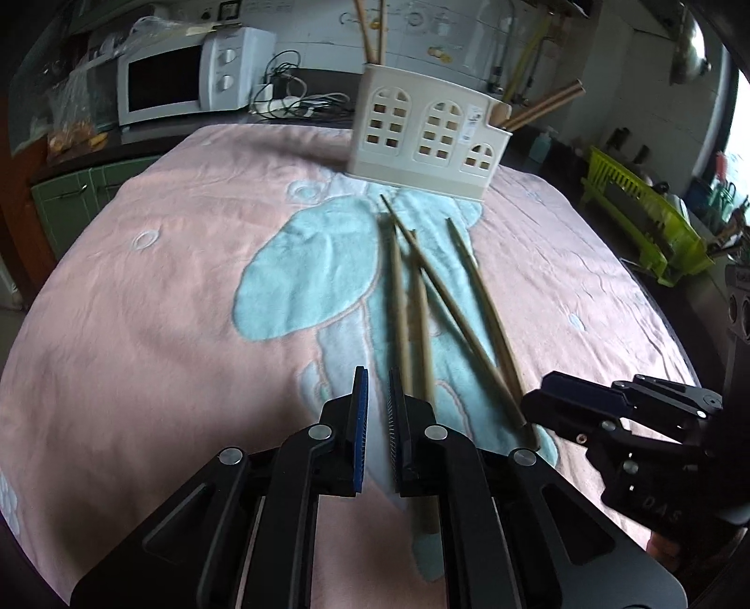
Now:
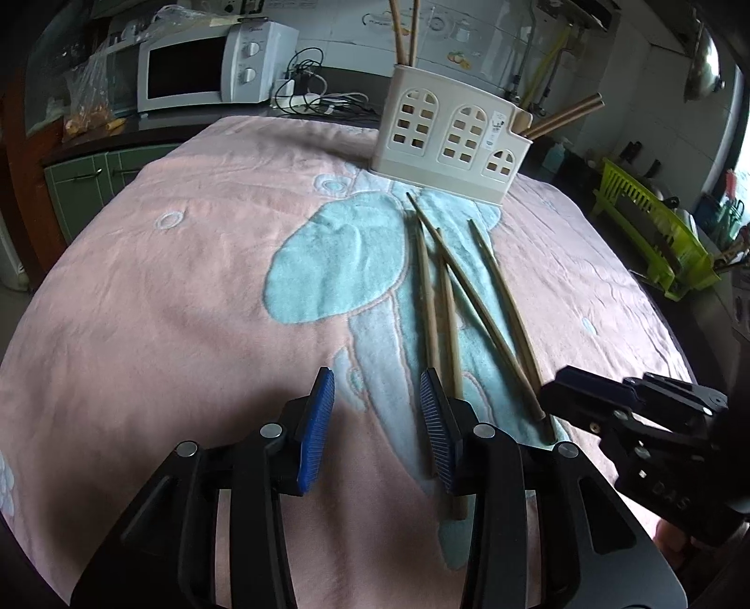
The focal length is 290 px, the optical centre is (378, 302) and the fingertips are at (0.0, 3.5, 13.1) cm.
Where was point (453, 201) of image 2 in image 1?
[431, 199]
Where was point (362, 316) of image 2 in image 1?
[331, 329]
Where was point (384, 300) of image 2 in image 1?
[354, 310]
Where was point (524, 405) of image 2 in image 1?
[503, 413]
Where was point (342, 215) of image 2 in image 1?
[314, 223]
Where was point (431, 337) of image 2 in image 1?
[403, 346]
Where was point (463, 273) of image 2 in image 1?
[438, 276]
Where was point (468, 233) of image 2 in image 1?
[446, 233]
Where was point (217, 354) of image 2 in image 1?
[189, 374]
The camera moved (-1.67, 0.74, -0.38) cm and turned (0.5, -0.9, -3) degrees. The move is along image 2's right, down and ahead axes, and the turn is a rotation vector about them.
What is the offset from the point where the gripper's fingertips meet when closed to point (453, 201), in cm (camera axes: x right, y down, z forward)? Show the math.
Match in image 1: (431, 199)
Lens distortion: too large to triangulate
Estimated depth ≈ 32.7 cm
Right of the camera ≈ 9.1 cm
Down from the camera ≈ -12.3 cm
Offset = (right, down, depth) − fingertips = (9.1, -12.3, 32.7) − (0.0, 3.5, 13.1) = (9.1, -15.8, 19.6) cm
Would closing now pinch that exact spot? no
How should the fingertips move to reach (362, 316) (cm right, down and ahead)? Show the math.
Match in image 1: (331, 329)
Lens distortion: small
Corrected for the turn = (331, 329) rotated by (-0.5, 0.9, 3) degrees = (334, 329)
Disparity in x = 334 − 362 = -28 px
Pixels from centre = 334 − 378 = -44 px
Depth = (focal length × move right − pixels from centre × move ahead) / disparity = (290 × (-1.67) − (-44) × (-0.38)) / (-28) = (-484.3 − 16.72) / (-28) = -501.02 / (-28) = 17.9 cm
Right of the camera = (x − centre x) × depth / focal length = (362 − 378) × 17.9 / 290 = -1.0 cm
Down from the camera = (y − centre y) × depth / focal length = (316 − 302) × 17.9 / 290 = 0.9 cm
Offset = (right, down, depth) − fingertips = (-1.0, 0.9, 17.9) − (0.0, 3.5, 13.1) = (-1.0, -2.6, 4.8) cm
Would closing now pinch that exact spot? no
